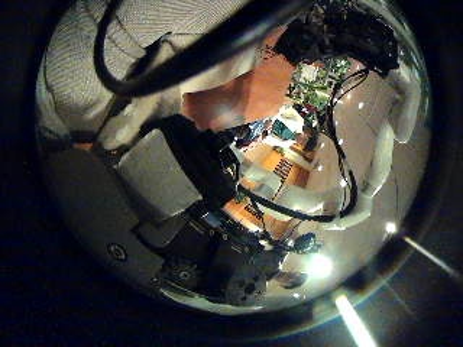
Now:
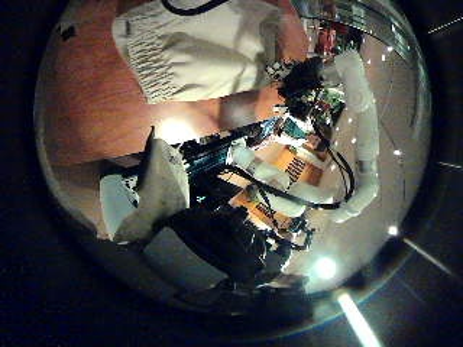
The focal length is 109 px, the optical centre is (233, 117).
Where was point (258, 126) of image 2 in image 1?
[247, 128]
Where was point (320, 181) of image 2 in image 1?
[307, 182]
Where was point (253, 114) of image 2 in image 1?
[243, 116]
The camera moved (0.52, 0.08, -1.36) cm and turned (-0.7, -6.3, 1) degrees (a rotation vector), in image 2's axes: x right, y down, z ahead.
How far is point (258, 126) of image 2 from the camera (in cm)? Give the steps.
Same point in image 1: (247, 128)
Lens distortion: small
Without the rotation = (247, 128) rotated by (0.7, 6.3, -1) degrees = (260, 127)
Parallax in x = 260 - 258 = 2 px, too small to triangulate
Depth ≈ 101.7 cm
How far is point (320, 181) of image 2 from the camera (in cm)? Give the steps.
Same point in image 1: (307, 182)
Lens distortion: too large to triangulate
Depth ≈ 369.2 cm
